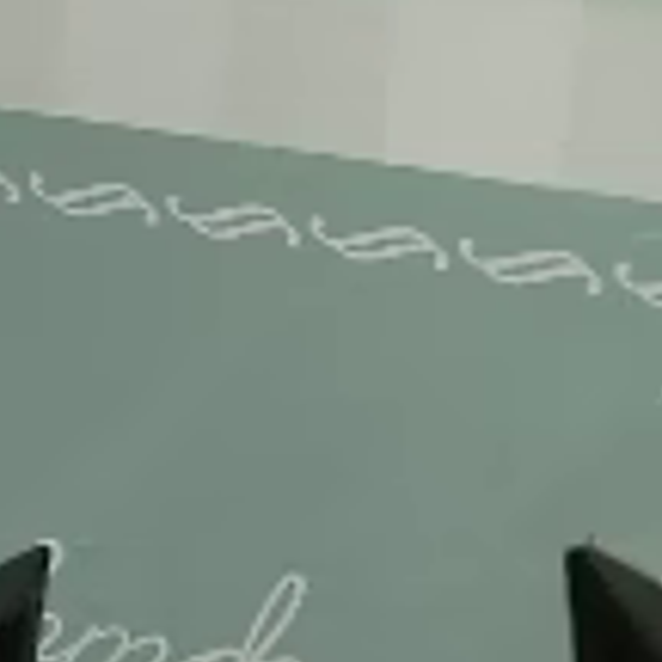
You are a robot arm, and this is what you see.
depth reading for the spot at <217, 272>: 33.8 centimetres
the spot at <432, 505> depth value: 34.4 centimetres
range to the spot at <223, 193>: 33.2 centimetres
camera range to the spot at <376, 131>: 32.1 centimetres
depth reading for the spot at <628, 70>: 30.7 centimetres
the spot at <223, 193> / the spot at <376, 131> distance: 4.0 centimetres
